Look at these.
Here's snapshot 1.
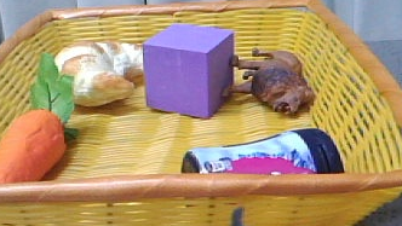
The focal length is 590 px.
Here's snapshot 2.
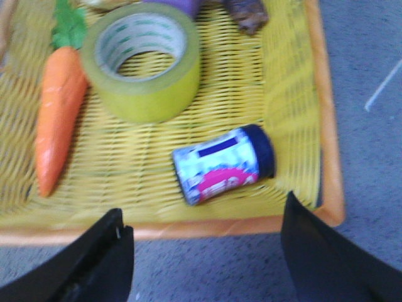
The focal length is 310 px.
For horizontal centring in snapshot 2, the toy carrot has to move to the right.
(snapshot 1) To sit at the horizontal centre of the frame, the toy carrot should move right.
